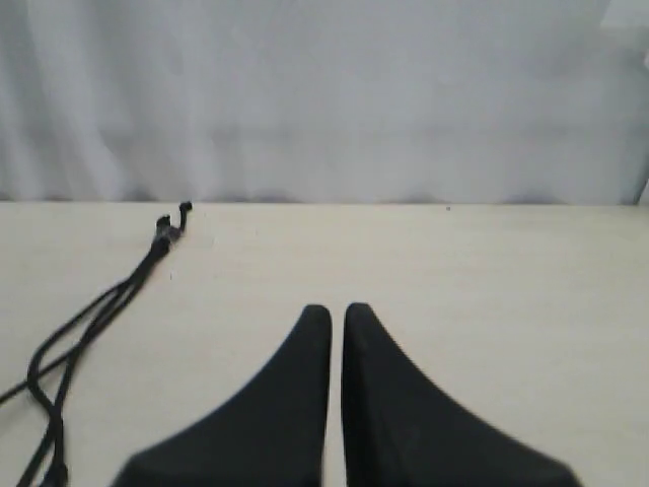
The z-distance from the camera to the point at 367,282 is 56.2 cm.
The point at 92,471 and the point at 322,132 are 47.4 cm apart.
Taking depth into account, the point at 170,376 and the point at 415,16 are 48.3 cm apart.
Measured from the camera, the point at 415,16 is 60.5 cm away.
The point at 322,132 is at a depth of 68.7 cm.
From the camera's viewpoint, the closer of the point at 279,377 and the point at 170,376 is the point at 279,377.
